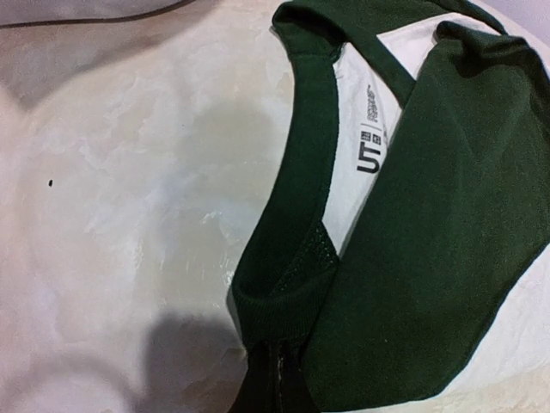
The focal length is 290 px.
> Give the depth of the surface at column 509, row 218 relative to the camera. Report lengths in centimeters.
12.3 centimeters.
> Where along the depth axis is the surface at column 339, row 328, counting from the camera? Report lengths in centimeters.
9.7 centimeters from the camera.
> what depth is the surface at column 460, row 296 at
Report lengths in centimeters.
About 10.3 centimeters.
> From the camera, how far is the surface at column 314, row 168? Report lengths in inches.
The depth is 5.0 inches.
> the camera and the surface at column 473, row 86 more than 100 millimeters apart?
yes
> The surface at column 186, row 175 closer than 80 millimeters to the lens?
no
